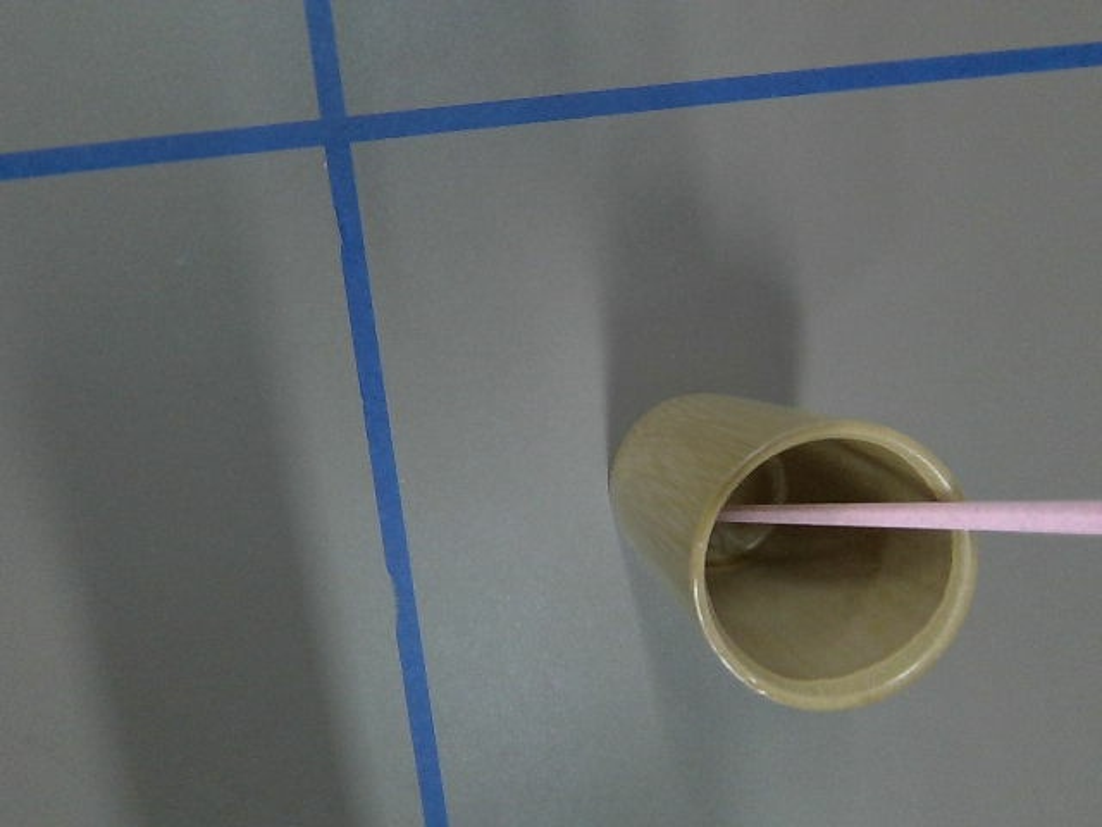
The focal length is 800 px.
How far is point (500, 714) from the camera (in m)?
0.350
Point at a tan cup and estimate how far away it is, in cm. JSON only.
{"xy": [823, 619], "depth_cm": 26.3}
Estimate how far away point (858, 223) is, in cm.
34.4
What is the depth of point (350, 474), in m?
0.333
